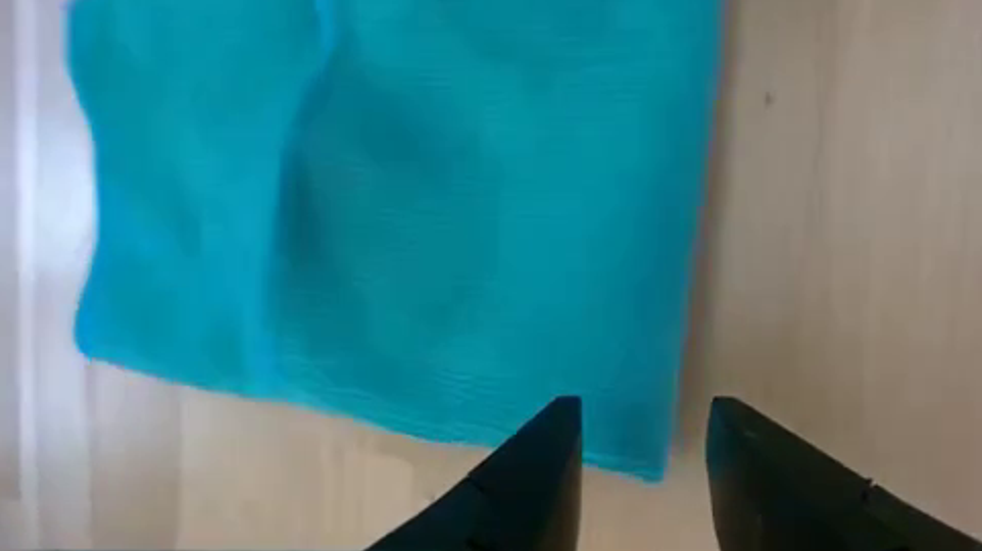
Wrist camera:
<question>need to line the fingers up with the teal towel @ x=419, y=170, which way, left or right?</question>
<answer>Should be left.</answer>
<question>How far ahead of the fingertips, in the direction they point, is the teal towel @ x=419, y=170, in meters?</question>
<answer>0.068 m from the fingertips.</answer>
